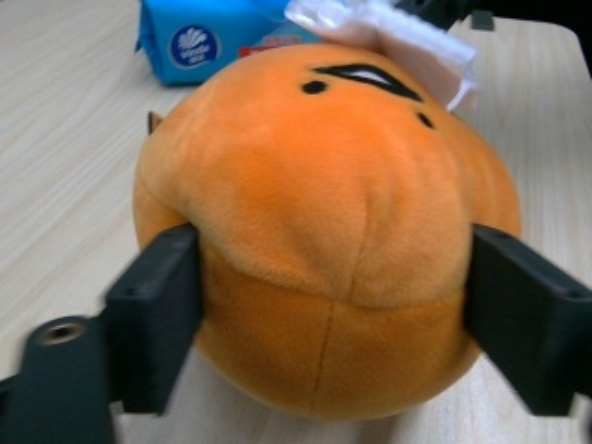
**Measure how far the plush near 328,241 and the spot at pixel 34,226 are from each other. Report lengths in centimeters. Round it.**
19 centimeters

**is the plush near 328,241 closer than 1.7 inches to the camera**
no

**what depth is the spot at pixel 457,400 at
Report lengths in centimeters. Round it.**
15 centimeters

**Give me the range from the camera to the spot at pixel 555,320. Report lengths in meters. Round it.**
0.07 meters

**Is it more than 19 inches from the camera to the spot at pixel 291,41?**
no

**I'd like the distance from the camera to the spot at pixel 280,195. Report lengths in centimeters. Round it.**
8 centimeters

